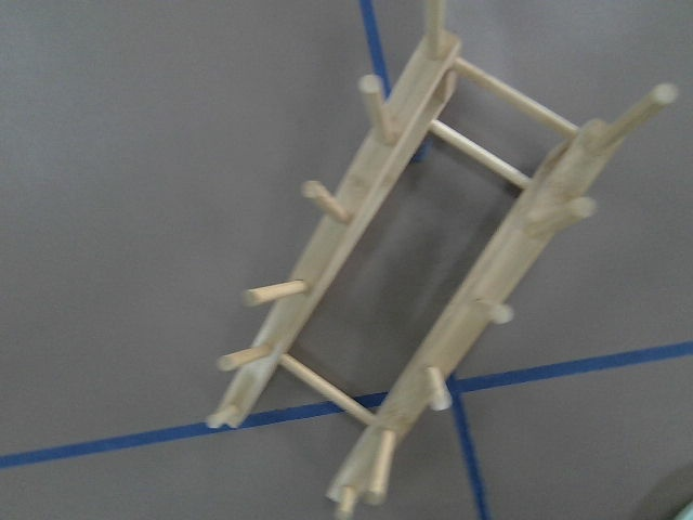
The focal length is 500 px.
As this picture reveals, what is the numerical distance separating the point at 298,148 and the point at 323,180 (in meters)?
0.033

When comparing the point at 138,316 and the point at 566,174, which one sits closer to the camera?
the point at 566,174

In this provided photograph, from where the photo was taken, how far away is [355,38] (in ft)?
1.321

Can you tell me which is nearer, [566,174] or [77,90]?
[566,174]

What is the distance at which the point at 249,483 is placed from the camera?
39.7 centimetres

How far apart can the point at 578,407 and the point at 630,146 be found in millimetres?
197

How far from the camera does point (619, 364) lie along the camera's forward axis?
36.6cm

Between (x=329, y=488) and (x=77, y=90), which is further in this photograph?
(x=77, y=90)

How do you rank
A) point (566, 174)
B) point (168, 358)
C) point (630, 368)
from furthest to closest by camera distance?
1. point (168, 358)
2. point (630, 368)
3. point (566, 174)

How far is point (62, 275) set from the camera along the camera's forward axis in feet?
1.390

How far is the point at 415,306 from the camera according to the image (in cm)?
38.7

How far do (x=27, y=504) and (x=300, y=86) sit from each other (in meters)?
0.416

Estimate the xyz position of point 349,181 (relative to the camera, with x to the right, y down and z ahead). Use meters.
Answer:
(0.002, -0.054, 0.337)

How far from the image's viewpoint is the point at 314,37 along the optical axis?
407 mm

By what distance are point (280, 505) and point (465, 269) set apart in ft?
0.765

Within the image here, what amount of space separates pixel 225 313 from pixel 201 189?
104mm

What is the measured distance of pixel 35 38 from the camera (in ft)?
1.433

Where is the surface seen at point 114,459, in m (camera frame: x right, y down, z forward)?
(-0.190, 0.162, 0.411)

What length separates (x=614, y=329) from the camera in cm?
36.8

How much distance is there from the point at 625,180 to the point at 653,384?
0.150 m

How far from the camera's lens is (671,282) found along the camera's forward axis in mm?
365

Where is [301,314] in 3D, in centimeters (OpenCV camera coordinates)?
(-3.2, 3.8, 36.0)

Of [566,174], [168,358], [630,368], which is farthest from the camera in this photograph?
[168,358]
